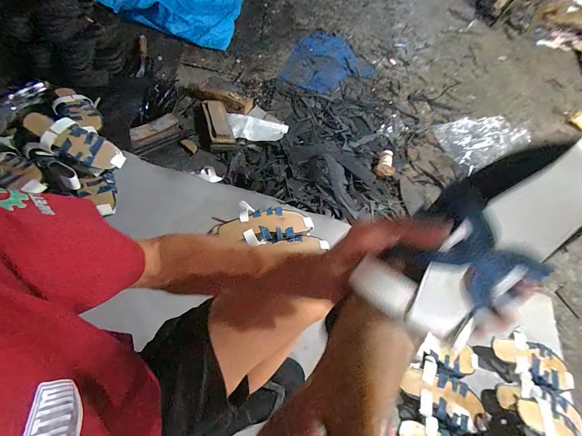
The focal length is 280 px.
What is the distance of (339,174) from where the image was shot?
98.6 centimetres

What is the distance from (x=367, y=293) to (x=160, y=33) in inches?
59.85

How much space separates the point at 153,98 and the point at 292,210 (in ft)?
2.613

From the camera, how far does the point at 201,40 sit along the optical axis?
4.244ft

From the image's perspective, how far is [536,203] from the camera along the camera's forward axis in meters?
0.187

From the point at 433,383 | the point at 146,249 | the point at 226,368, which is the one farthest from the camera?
the point at 433,383

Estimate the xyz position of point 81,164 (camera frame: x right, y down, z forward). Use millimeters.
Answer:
(-548, -141, 736)

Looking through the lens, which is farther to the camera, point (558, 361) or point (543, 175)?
point (558, 361)

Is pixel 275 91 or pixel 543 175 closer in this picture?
pixel 543 175

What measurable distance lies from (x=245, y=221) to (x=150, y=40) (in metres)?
1.050

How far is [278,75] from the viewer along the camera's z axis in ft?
4.242

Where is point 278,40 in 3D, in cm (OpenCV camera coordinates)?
(-6.3, -91.3, 144.4)

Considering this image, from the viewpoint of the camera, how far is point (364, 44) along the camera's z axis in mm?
1456

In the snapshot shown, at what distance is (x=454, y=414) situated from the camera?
65.1 centimetres

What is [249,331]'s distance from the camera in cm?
40.2

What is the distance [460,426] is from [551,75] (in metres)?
1.774

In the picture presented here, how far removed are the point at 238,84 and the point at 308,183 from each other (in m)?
0.652

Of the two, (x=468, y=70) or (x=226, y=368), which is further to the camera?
(x=468, y=70)

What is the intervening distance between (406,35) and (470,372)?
166.5 cm

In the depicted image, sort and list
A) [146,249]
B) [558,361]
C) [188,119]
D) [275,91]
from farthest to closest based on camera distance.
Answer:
[275,91]
[188,119]
[558,361]
[146,249]

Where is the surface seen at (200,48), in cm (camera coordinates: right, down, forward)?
(-41.2, -77.0, 127.9)

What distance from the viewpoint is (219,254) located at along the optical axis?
34.3cm

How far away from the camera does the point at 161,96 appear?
114.8 centimetres
